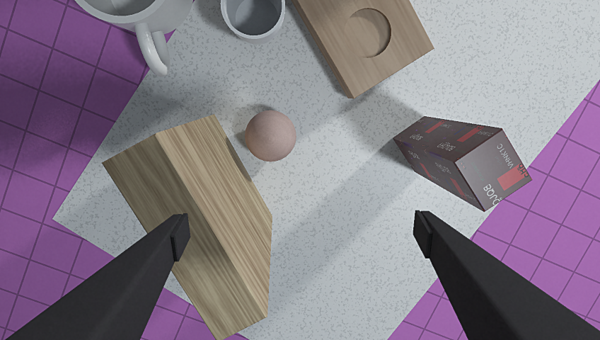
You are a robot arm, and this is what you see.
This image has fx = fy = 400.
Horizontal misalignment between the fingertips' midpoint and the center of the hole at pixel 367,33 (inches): 4.7
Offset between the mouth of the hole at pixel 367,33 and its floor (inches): 0.2
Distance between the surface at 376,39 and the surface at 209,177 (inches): 7.1
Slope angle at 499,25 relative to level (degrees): 0
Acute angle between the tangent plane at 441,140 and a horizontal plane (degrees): 90
